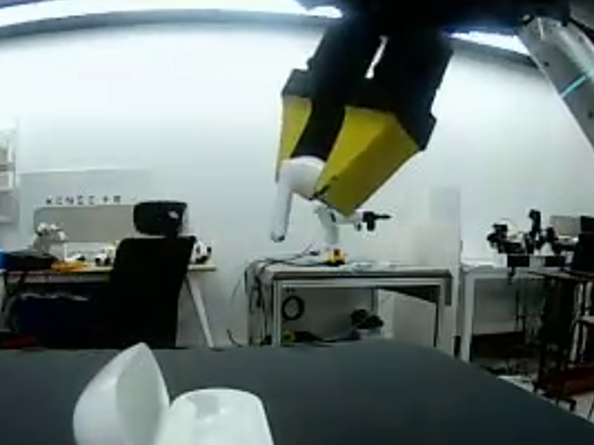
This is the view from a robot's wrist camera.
(1) Looking at this photo, what's the depth of the spot at pixel (190, 325) in m? Roughly is fine.
Solution: 2.9
(2) How long would a straight line from the spot at pixel (32, 201) to the spot at pixel (454, 399) be in m? Roughly is fine.
Solution: 3.1
(3) what depth is the spot at pixel (461, 270) at
Report lengths in m. Roughly is fine.
Solution: 2.9
(4) Not the pixel distance, the real one: how far is the spot at pixel (21, 72) from the spot at pixel (90, 308) in m? Roughly is fine.
Solution: 2.0
(5) What's the distance from my viewpoint to the spot at pixel (143, 145) in m? Roughly is fine.
Solution: 3.0
(6) What's the z-distance of the spot at pixel (21, 72) from the camera in m? Roughly is fine.
Solution: 2.9
